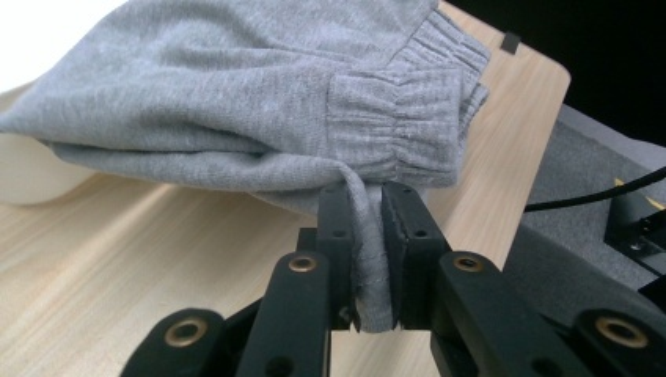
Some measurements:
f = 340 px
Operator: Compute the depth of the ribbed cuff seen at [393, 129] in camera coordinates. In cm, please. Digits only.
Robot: 12.5
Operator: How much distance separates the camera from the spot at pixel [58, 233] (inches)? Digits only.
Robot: 8.4
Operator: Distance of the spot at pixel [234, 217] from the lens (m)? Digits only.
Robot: 0.242
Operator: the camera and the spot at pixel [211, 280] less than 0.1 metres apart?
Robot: no
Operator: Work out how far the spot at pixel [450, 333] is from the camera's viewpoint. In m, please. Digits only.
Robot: 0.071
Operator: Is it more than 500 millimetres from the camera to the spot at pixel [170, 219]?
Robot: no
